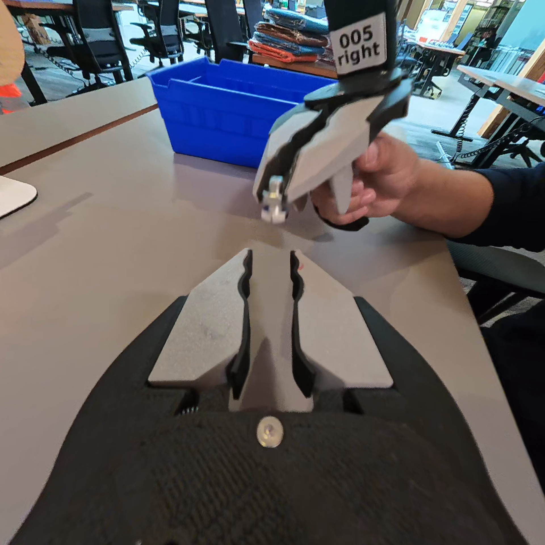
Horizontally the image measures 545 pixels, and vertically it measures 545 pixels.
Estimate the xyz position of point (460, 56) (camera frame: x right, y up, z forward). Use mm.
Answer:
(3317, 3818, 4039)

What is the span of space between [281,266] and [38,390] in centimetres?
20.7

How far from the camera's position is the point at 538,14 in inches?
141.14

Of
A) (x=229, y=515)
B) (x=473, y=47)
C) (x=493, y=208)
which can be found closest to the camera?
(x=229, y=515)

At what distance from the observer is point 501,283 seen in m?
0.38

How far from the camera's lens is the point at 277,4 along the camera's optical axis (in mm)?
4736

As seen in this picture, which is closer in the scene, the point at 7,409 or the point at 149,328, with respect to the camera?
the point at 149,328

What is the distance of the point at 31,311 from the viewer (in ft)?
0.60

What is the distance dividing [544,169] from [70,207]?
0.59 meters

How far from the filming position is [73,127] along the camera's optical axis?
408 millimetres

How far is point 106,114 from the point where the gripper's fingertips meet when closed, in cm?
54.9

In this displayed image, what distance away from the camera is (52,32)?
10.826 feet

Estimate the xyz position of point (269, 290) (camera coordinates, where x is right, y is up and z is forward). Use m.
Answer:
(-0.003, -0.017, 0.224)

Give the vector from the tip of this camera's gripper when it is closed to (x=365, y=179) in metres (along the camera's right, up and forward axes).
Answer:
(0.086, 0.070, 0.057)

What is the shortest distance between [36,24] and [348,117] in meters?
5.35

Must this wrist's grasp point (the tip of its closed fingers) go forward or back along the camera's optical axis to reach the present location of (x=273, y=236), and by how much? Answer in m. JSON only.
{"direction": "forward", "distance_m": 0.126}

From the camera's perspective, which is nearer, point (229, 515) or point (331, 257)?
point (229, 515)

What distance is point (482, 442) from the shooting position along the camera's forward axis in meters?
0.16

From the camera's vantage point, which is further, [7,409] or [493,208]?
[493,208]

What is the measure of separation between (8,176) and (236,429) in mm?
441

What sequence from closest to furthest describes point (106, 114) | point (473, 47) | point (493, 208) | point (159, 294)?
point (159, 294) → point (493, 208) → point (106, 114) → point (473, 47)

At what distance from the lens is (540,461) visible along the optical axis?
0.20 meters

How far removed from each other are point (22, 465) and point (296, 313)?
0.585 feet

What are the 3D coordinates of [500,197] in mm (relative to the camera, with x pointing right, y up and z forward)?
(303, 99, 303)

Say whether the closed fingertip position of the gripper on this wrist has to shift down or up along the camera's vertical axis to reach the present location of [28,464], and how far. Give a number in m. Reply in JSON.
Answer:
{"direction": "down", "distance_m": 0.122}

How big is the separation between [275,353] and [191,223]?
184mm

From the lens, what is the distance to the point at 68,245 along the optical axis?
0.23m
